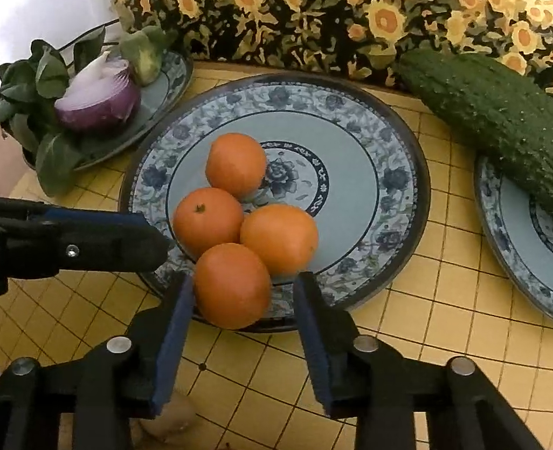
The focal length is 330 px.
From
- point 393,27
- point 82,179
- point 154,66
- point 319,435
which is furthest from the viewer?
point 154,66

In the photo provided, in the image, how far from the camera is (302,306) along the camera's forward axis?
0.341ft

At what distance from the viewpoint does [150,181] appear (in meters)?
0.19

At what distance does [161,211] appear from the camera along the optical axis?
0.611 ft

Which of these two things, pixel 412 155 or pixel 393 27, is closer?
pixel 412 155

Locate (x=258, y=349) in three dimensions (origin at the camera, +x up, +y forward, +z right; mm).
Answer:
(-58, 148, -8)

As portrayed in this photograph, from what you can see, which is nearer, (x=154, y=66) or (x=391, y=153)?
(x=391, y=153)

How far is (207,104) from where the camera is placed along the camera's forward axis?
0.22 meters

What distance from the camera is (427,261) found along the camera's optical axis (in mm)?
159

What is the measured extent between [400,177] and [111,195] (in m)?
0.18

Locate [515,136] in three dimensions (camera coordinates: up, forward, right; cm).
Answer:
(4.2, 13.4, 12.5)

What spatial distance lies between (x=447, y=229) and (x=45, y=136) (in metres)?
0.27

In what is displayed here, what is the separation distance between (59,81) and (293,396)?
0.27 m

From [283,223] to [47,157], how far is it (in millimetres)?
177

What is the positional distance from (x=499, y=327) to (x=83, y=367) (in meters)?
0.17

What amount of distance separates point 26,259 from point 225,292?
0.224 ft

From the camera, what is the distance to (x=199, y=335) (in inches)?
6.07

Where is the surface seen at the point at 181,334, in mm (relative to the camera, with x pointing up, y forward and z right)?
(-33, 92, -27)

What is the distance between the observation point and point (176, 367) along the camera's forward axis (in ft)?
0.27

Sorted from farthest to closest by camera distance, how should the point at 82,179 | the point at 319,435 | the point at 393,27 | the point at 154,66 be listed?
the point at 154,66, the point at 82,179, the point at 393,27, the point at 319,435

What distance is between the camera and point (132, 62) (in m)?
0.22

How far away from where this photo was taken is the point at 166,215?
0.607ft

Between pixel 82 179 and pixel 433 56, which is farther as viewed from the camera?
pixel 82 179
